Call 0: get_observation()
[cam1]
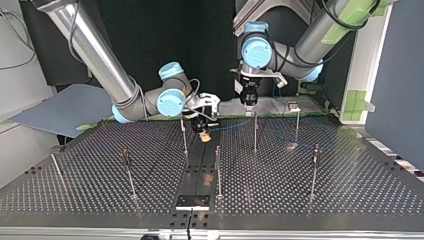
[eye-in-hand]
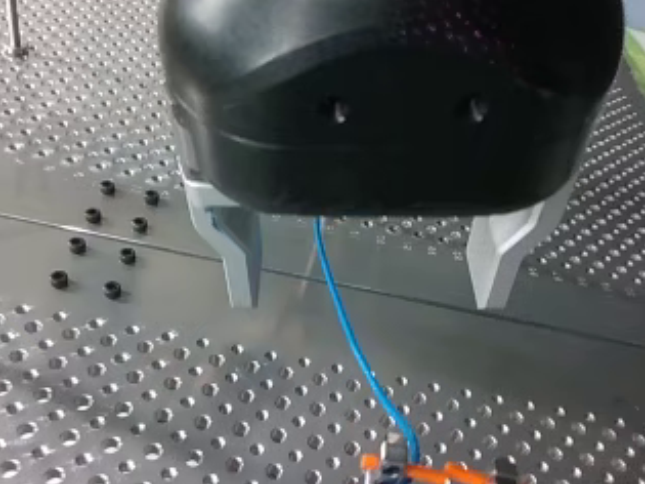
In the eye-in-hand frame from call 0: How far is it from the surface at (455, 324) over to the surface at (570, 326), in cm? 9 cm
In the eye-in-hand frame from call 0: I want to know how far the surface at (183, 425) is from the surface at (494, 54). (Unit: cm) 29 cm
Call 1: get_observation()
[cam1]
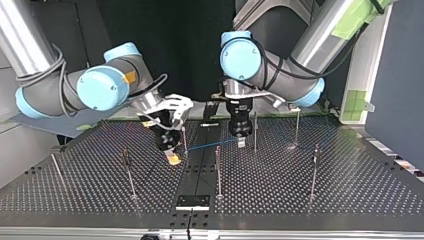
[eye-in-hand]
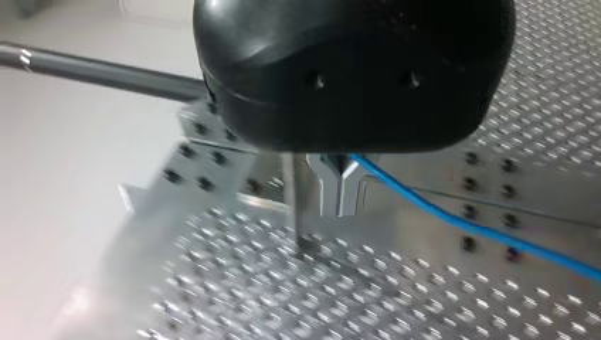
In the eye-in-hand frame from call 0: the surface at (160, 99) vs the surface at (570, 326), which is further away the surface at (160, 99)
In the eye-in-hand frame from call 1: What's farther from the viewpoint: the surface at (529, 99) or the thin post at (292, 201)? the surface at (529, 99)
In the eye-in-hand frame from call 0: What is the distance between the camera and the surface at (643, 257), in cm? 53 cm
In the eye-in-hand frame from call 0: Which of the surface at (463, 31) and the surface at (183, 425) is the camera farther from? the surface at (183, 425)
